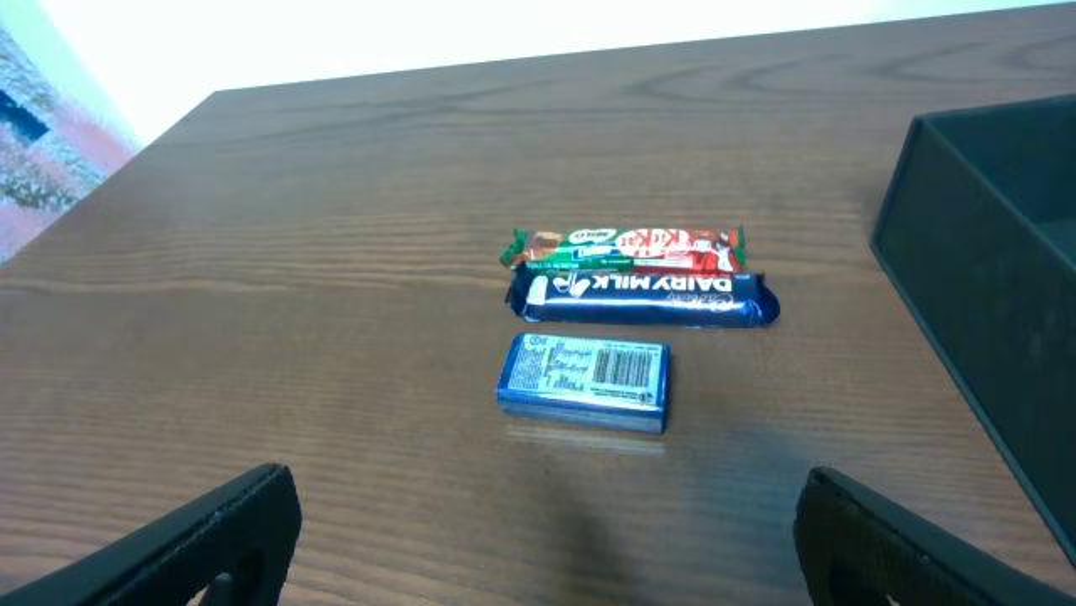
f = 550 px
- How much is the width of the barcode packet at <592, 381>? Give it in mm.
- About 39 mm.
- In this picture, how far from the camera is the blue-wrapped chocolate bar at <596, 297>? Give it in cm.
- About 29.4 cm.
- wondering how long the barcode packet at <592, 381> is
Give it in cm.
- About 7.6 cm.
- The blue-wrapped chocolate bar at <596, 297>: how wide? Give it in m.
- About 0.026 m.
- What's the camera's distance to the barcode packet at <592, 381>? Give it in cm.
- About 24.9 cm.
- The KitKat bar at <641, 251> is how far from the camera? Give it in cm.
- About 31.0 cm.
